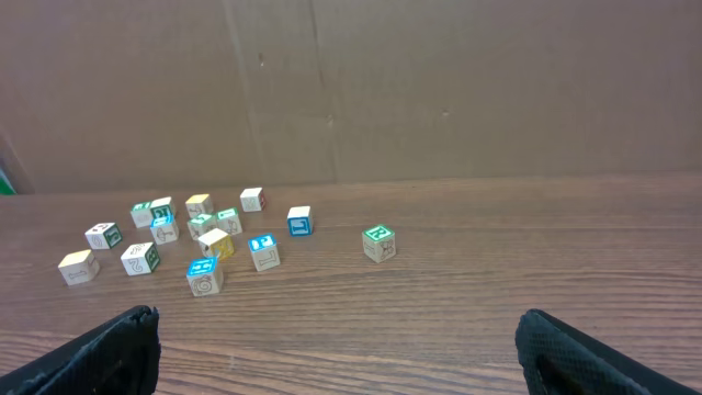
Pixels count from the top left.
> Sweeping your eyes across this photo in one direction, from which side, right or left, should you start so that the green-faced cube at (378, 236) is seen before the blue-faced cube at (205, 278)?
right
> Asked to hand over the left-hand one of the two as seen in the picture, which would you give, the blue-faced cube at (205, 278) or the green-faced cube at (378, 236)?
the blue-faced cube
